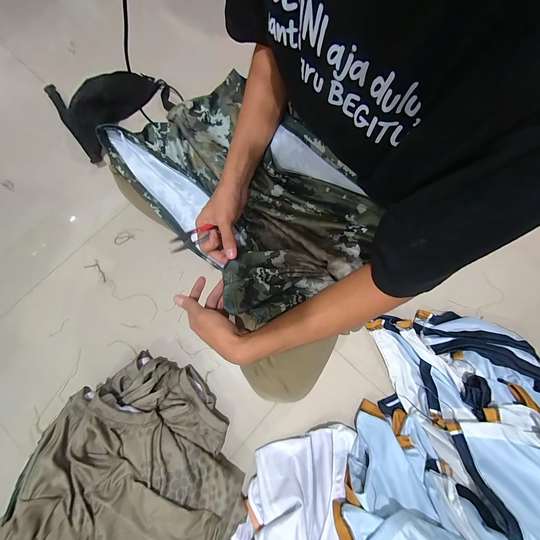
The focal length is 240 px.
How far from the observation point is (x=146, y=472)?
44.1cm

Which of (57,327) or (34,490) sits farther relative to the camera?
(57,327)

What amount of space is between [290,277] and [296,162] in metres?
0.197

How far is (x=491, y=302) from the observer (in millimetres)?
587

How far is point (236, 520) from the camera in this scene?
1.516 feet

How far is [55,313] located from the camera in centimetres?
56.4

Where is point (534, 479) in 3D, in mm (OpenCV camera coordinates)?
(414, 327, 376)

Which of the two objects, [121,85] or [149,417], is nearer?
[149,417]

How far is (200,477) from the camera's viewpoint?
45.5cm

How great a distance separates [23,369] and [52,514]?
29.8 cm

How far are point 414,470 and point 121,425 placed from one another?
22.10 inches

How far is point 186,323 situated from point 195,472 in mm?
285

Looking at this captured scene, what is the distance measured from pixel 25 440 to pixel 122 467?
27.3cm

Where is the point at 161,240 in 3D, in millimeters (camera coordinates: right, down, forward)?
(-275, -75, 610)

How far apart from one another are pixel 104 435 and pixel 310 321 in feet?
1.425

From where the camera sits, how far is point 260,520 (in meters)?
0.458

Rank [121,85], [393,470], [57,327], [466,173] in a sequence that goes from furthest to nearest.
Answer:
1. [121,85]
2. [57,327]
3. [393,470]
4. [466,173]

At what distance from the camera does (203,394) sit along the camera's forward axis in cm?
51.5

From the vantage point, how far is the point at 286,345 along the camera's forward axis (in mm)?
316

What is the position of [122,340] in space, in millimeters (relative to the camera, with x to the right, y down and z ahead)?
(-343, 164, 559)

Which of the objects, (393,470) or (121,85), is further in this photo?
(121,85)

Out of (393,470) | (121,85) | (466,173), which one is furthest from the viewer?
(121,85)

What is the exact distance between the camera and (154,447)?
455 millimetres
